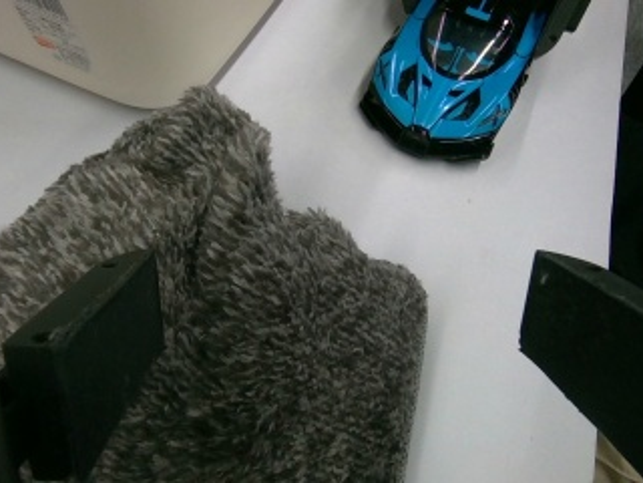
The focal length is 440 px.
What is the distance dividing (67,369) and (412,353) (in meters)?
0.111

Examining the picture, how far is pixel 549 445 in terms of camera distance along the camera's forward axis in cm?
16.5

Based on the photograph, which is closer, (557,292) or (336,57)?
(557,292)

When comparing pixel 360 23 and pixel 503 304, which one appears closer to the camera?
pixel 503 304

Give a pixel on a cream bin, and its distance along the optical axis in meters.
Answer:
[139, 47], 0.164 meters

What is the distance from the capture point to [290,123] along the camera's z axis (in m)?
0.216

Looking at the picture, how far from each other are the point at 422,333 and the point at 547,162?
0.404ft

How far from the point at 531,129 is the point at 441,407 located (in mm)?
149

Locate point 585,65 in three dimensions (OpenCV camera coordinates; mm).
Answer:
(149, -100, 251)

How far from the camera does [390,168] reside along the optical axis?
0.690ft

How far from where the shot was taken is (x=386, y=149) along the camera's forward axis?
21.4 centimetres

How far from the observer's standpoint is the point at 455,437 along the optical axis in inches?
6.41

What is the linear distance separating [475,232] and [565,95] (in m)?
0.106

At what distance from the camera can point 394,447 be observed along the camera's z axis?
0.136 meters

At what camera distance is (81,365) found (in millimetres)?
62

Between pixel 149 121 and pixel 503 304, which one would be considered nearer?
pixel 149 121

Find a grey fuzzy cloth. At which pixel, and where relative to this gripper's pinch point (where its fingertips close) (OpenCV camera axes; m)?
[209,333], offset (-0.032, 0.015, -0.008)

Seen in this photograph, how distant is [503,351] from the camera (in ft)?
0.585

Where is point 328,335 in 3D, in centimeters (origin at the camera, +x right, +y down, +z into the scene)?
(0.2, 2.5, 11.7)
